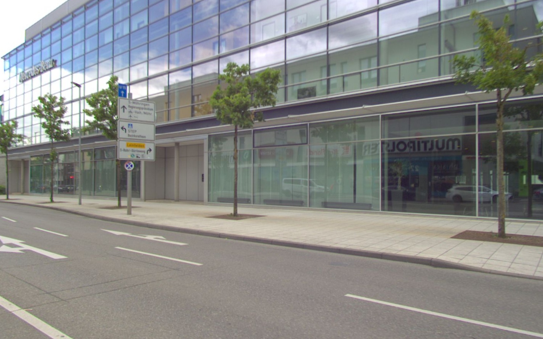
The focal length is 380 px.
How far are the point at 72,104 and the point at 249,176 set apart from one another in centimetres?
2207

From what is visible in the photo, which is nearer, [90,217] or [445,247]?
[445,247]

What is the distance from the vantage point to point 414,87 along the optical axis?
15.7 meters

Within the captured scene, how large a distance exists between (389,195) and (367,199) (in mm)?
1183

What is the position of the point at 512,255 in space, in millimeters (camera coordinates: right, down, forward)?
(4994, 1751, 8224)

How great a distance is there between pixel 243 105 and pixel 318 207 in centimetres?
640

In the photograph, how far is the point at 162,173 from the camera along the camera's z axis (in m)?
28.5

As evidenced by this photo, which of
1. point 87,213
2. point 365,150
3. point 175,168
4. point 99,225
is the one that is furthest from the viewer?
point 175,168

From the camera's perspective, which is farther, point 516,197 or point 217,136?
point 217,136

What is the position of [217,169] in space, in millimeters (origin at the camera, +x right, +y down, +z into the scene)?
(-3280, -2, 23088)

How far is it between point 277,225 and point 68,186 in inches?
1119

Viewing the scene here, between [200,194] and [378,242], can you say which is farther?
[200,194]

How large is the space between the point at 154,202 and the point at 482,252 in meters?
23.1

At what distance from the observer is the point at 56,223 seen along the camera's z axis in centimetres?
1543

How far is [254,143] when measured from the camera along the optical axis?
2101cm

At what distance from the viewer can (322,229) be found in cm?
1273

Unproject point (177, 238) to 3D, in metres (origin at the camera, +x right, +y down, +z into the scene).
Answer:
(-2.88, 2.06, 11.57)

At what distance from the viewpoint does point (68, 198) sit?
34.5m

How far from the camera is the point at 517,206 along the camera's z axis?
13508 millimetres

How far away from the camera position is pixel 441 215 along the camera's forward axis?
1493cm

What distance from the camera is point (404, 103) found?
560 inches

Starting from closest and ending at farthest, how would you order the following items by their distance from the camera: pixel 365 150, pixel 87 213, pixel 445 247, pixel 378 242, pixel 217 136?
pixel 445 247 < pixel 378 242 < pixel 365 150 < pixel 87 213 < pixel 217 136

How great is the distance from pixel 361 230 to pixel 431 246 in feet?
10.4
